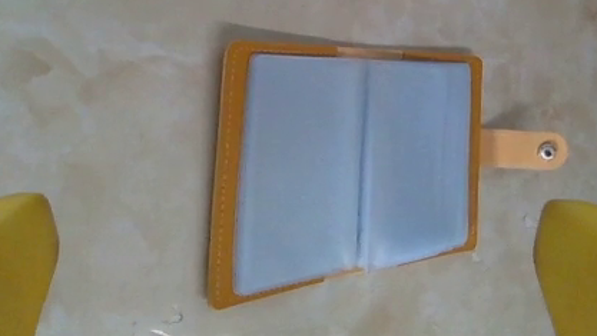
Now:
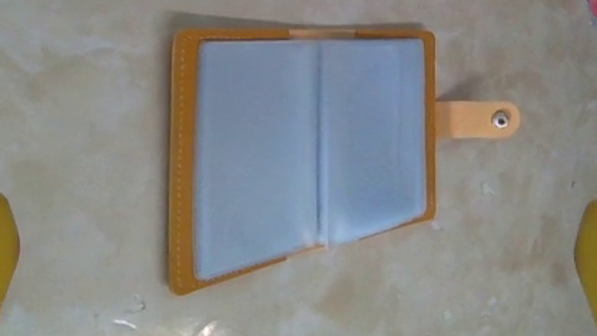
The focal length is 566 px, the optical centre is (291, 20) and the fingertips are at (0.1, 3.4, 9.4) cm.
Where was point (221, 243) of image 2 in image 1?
[260, 259]
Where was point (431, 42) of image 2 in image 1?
[478, 67]
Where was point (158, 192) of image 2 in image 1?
[201, 202]
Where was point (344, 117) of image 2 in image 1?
[388, 139]
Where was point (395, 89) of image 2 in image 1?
[441, 113]
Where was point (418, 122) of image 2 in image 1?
[462, 148]
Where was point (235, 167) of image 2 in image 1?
[278, 183]
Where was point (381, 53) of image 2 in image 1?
[427, 76]
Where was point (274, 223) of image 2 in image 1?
[313, 243]
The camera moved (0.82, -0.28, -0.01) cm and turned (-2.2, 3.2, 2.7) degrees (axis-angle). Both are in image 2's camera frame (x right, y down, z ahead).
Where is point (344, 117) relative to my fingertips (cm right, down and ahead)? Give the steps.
Match in image 1: (388, 139)
Lens distortion: small, but the point shifts too little to triangulate reliably
Depth by eye ≈ 26.9 cm
Right of the camera = (x - centre x) * depth / focal length = (344 - 291) * 26.9 / 566 = 2.5 cm
Down from the camera = (y - centre y) * depth / focal length = (117 - 20) * 26.9 / 566 = 4.6 cm
From the fingertips = (right, down, depth) - fingertips = (2.5, 4.6, 26.9) - (0.1, 3.4, 9.4) = (2.4, 1.2, 17.5) cm
Between the fingers? no
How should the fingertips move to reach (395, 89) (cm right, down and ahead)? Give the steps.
Match in image 1: (441, 113)
Lens distortion: small
Without the rotation = (441, 113) rotated by (2.2, -3.2, -2.7) degrees = (411, 83)
Shift in x = 411 - 395 = 16 px
Pixels from centre = 411 - 291 = 120 px
Depth = (focal length * move right - pixels from centre * move ahead) / shift = (566 * 0.82 - 120 * (-0.01)) / 16 = (464.12 - (-1.2)) / 16 = 465.32 / 16 = 29.1 cm
Right of the camera = (x - centre x) * depth / focal length = (395 - 291) * 29.1 / 566 = 5.3 cm
Down from the camera = (y - centre y) * depth / focal length = (89 - 20) * 29.1 / 566 = 3.5 cm
From the fingertips = (right, down, depth) - fingertips = (5.3, 3.5, 29.1) - (0.1, 3.4, 9.4) = (5.2, 0.1, 19.7) cm
Between the fingers? no
